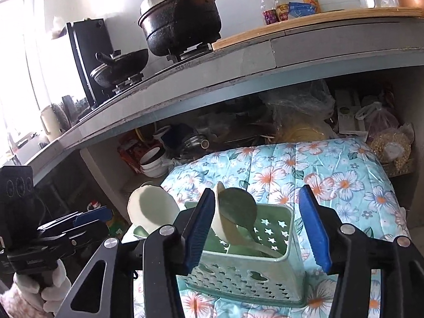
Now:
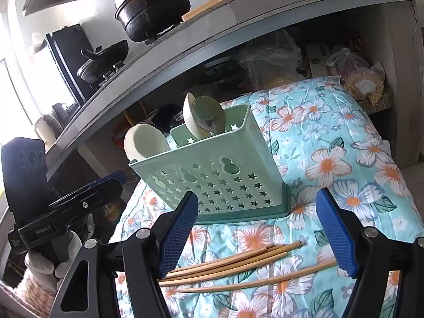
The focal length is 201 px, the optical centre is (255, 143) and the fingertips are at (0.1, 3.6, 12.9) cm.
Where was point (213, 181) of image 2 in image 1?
[233, 278]
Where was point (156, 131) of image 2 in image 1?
[166, 194]
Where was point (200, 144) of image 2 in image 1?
[229, 257]
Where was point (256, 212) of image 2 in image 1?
[271, 300]
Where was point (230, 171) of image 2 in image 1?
[256, 278]
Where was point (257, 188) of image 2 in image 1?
[280, 290]
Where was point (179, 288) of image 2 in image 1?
out of view
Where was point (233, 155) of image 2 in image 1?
[266, 271]
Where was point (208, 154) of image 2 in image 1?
[236, 264]
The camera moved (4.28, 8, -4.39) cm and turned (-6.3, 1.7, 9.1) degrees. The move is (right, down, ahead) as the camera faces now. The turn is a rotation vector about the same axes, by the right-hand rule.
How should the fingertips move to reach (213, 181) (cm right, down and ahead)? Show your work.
In image 1: (233, 278)
Lens distortion: too large to triangulate
Estimated depth ≈ 23.3 cm
Right of the camera = (x − centre x) × depth ÷ focal length = (213 − 255) × 23.3 ÷ 201 = -4.9 cm
Down from the camera = (y − centre y) × depth ÷ focal length = (181 − 143) × 23.3 ÷ 201 = 4.4 cm
Offset = (right, down, depth) − fingertips = (-4.9, 4.4, 23.3) − (0.1, 3.6, 12.9) = (-5.0, 0.8, 10.4) cm
Would closing now pinch that exact spot? no
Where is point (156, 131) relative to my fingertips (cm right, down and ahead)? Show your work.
In image 1: (166, 194)
Lens distortion: too large to triangulate
Estimated depth ≈ 28.8 cm
Right of the camera ≈ -15.6 cm
Down from the camera ≈ -1.8 cm
Offset = (right, down, depth) − fingertips = (-15.6, -1.8, 28.8) − (0.1, 3.6, 12.9) = (-15.7, -5.4, 15.9) cm
Would closing now pinch that exact spot? no
